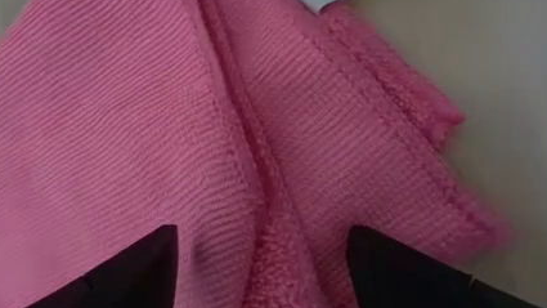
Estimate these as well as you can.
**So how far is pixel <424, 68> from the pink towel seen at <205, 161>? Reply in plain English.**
From pixel <424, 68> to the pink towel seen at <205, 161> it is 62 millimetres.

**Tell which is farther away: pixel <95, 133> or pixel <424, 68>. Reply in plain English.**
Of pixel <95, 133> and pixel <424, 68>, the more distant from the viewpoint is pixel <95, 133>.

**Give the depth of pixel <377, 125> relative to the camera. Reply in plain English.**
Along the camera's viewing axis, pixel <377, 125> is 109 millimetres out.

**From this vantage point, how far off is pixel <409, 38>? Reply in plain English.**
The range from the camera to pixel <409, 38> is 111 millimetres.

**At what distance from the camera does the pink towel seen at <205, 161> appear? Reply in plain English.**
The distance between the lens and the pink towel seen at <205, 161> is 117 millimetres.

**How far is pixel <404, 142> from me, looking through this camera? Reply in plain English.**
Pixel <404, 142> lies at roughly 106 millimetres from the camera.

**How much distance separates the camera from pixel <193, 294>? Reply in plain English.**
Pixel <193, 294> appears at a camera distance of 116 millimetres.

